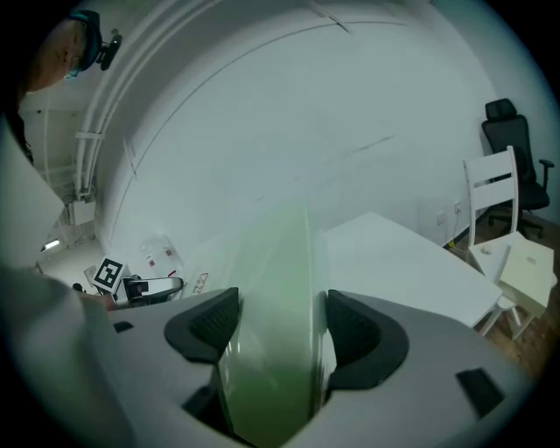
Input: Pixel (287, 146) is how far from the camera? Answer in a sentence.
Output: That's 0.75 metres.
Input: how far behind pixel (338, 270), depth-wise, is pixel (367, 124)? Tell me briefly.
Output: By about 0.26 metres.
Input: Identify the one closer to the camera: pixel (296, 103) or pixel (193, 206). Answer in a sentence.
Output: The nearer one is pixel (296, 103).
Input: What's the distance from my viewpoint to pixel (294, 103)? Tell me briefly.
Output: About 0.65 metres.
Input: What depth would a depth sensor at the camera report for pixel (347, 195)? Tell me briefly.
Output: 0.77 metres.
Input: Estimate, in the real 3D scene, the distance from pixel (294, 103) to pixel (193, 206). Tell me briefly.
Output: Best guess: 1.06 metres.
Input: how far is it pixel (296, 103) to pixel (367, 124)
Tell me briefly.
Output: 0.46 metres or so.
